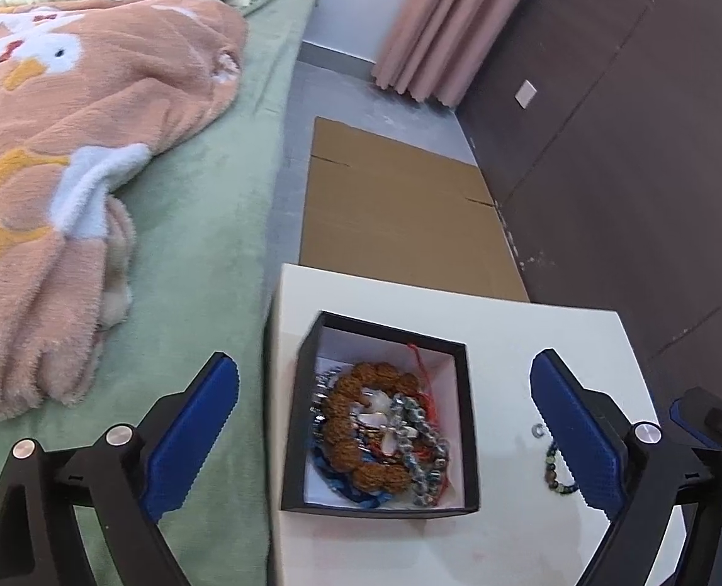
- the dark wall panel at column 665, row 129 camera range: 66.7cm
- the dark wall panel at column 665, row 129 → the green sheet at column 194, row 236 length: 101.5cm
- est. distance the spot at column 52, row 224 to the black open box at column 463, row 400: 28.5cm
